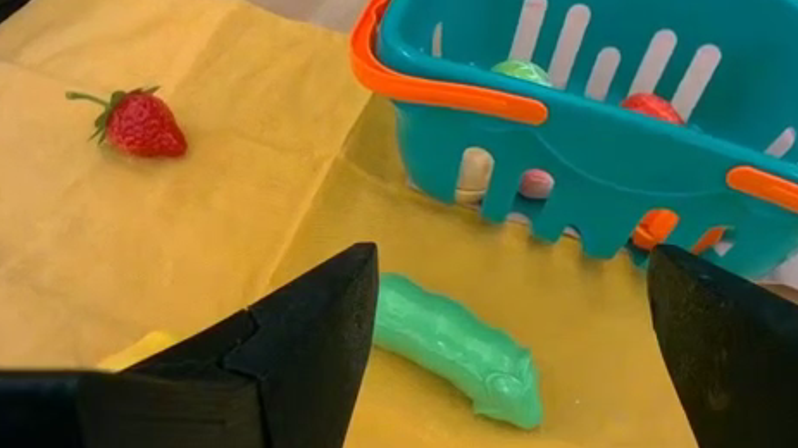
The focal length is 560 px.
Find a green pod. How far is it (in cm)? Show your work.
Location: (459, 350)
Endpoints: (441, 377), (479, 320)
Size in the image = sqrt((479 - 441)^2 + (377 - 320)^2) = 69 px
Actual size ≈ 2.6 cm
Distance = focal length * actual size / size in the image = 560 * 2.6 / 69 = 21.1 cm
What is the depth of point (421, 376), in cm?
22.0
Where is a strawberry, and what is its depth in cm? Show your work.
Location: (142, 124)
Endpoints: (125, 92), (128, 153)
Size in the image = sqrt((128 - 125)^2 + (153 - 92)^2) = 61 px
Actual size ≈ 3.0 cm
Distance = focal length * actual size / size in the image = 560 * 3.0 / 61 = 27.5 cm
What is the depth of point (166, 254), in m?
0.243
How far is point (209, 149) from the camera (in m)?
0.284
